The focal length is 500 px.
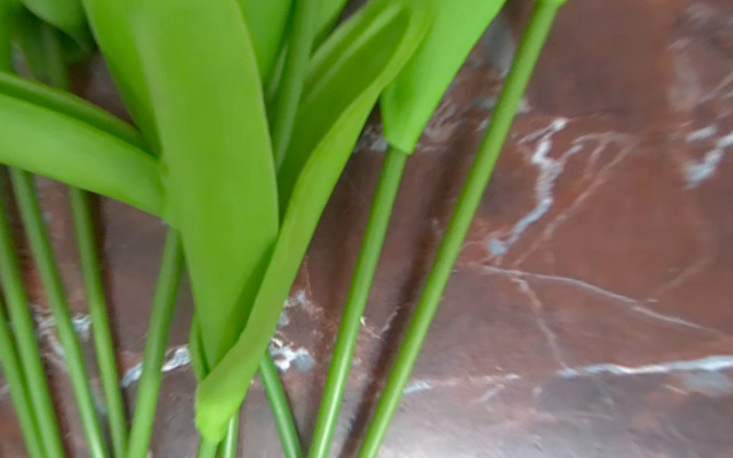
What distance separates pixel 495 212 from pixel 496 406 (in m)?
0.05

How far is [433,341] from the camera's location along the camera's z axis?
0.457 ft

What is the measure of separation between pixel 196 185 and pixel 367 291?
60 mm

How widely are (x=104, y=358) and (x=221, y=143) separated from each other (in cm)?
8.1

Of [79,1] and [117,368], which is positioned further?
[117,368]

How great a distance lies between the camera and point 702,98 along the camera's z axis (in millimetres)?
138

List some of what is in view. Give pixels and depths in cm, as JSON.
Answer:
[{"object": "flowers", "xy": [200, 121], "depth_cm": 7.7}]

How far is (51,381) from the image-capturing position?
0.13 m

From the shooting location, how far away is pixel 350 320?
13.1 cm

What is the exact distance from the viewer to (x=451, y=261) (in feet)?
0.43

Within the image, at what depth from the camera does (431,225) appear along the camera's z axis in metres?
0.13

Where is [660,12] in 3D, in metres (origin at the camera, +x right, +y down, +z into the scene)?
(0.064, -0.046, 0.133)

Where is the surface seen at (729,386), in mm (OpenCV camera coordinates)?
(85, 36, 150)

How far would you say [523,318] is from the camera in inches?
5.56

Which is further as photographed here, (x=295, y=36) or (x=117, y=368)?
(x=117, y=368)

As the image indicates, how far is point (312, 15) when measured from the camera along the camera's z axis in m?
0.10

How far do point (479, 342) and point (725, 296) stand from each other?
5.7cm

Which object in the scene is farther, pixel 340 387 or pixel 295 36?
pixel 340 387
